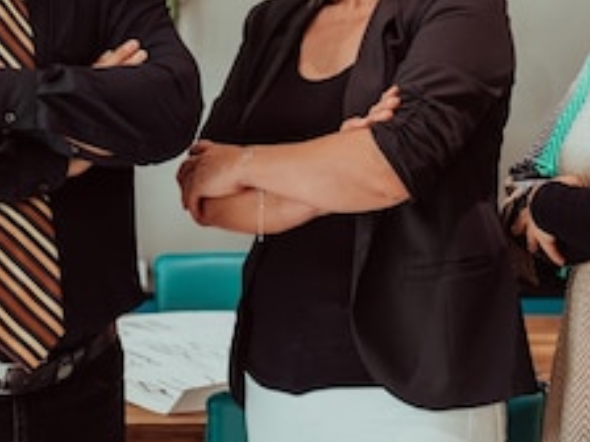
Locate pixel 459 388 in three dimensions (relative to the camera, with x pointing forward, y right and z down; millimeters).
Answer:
(2069, 215, 220)

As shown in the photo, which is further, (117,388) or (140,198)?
(140,198)

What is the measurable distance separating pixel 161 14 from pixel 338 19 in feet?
0.93

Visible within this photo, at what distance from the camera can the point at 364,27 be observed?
228 centimetres

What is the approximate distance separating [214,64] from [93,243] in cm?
266

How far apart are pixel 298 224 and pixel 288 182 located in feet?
0.28

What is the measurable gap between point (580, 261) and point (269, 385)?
52 centimetres

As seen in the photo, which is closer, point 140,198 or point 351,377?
point 351,377

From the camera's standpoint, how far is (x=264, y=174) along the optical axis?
7.01ft

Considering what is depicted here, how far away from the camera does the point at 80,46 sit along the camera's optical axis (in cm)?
216

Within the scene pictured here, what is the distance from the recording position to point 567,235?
2.21 m

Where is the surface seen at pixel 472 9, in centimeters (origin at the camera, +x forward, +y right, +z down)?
(216, 24, -29)

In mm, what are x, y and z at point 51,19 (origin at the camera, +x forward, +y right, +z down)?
(2136, -339, -281)

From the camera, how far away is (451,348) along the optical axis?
2.08 m

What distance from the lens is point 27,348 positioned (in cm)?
201

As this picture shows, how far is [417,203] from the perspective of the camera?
2.14 metres

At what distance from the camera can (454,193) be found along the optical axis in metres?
2.16

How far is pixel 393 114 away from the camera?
81.7 inches

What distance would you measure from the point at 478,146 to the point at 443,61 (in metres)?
0.14

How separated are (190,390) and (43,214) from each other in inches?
29.3
